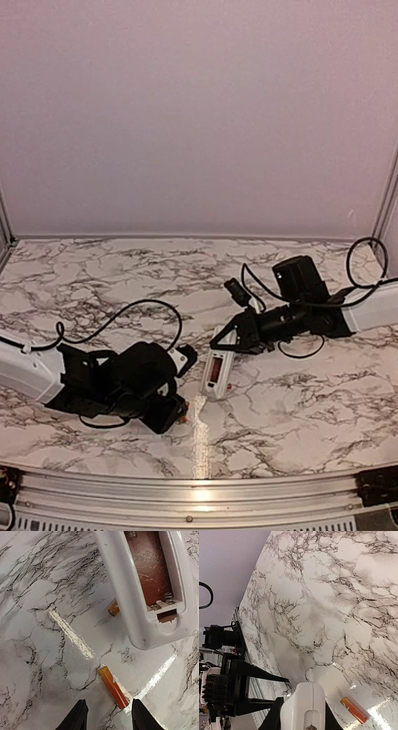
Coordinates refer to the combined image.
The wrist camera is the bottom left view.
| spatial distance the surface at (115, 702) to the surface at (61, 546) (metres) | 0.20 |
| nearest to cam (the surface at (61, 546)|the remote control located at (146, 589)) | remote control located at (146, 589) |
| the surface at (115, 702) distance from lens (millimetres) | 117 |
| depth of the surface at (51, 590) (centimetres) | 15 |
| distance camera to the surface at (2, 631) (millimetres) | 133 |
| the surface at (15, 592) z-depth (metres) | 0.15 |
